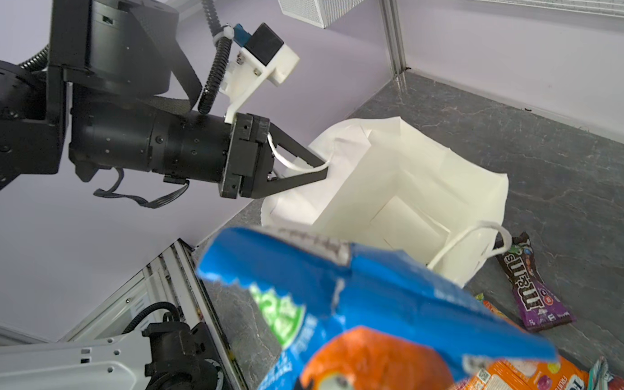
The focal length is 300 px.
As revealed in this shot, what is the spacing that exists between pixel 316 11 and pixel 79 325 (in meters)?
0.75

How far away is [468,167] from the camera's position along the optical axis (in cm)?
28.6

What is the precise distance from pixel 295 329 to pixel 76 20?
22.5 centimetres

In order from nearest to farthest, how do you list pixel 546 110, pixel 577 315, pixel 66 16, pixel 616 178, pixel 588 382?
1. pixel 66 16
2. pixel 588 382
3. pixel 577 315
4. pixel 616 178
5. pixel 546 110

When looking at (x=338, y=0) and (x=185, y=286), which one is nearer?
(x=338, y=0)

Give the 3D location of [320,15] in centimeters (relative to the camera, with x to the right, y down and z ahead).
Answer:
(1.6, -28.5, 48.9)

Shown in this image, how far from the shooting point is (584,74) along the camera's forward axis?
0.48 metres

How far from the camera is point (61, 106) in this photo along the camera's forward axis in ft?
0.69

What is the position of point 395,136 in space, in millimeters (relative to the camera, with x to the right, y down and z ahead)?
(98, -64, 339)

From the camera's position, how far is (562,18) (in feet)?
1.50

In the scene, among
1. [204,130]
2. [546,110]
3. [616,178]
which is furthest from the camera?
[546,110]

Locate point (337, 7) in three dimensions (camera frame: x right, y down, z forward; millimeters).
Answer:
(46, -306, 500)

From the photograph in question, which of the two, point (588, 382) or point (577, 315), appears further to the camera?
point (577, 315)

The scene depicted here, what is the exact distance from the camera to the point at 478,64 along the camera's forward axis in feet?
2.12

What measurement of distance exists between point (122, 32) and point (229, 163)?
0.10m

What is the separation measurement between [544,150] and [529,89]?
0.453 ft

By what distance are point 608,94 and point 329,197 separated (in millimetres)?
547

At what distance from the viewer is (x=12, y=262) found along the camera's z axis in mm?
581

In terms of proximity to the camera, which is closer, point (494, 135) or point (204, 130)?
point (204, 130)

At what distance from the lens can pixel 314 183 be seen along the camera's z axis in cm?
31.3

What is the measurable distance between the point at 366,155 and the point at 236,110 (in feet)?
0.49

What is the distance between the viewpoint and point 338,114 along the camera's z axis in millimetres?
803

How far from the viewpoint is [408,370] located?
63mm
